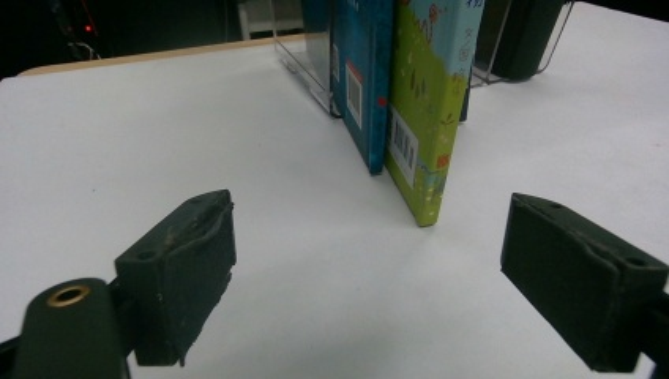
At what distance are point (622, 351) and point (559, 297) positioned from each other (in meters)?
0.01

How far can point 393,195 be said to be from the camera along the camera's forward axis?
264 mm

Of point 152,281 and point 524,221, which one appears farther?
point 524,221

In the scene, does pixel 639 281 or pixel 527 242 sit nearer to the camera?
pixel 639 281

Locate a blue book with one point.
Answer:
[358,71]

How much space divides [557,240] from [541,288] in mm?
14

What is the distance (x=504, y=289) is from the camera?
0.20 meters

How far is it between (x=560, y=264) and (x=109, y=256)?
0.773ft

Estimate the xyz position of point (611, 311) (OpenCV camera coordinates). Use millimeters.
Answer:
(55, 24, 66)

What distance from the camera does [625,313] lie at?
6.6 cm

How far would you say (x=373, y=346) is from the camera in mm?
172

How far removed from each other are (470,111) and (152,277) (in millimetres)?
358

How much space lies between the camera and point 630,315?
6.6 centimetres

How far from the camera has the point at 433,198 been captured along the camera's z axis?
8.89 inches

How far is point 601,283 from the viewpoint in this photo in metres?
0.07

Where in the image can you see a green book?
[429,103]

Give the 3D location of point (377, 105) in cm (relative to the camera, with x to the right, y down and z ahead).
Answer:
(3.3, -6.1, 24.9)

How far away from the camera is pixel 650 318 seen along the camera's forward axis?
0.07 m
